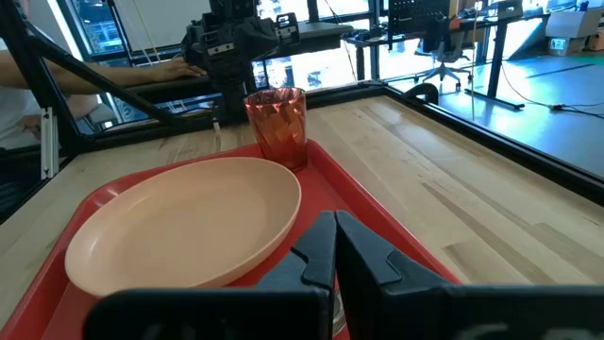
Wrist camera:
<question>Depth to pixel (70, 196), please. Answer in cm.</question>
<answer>roughly 49.7 centimetres</answer>
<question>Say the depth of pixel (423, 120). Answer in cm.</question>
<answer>roughly 60.0 centimetres</answer>
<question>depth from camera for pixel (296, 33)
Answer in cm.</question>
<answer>roughly 57.7 centimetres</answer>
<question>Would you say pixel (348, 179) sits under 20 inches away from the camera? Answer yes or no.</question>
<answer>yes</answer>
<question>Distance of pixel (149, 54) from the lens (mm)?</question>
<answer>roughly 3127 millimetres</answer>
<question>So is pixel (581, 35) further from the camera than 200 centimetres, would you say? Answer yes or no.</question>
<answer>yes</answer>
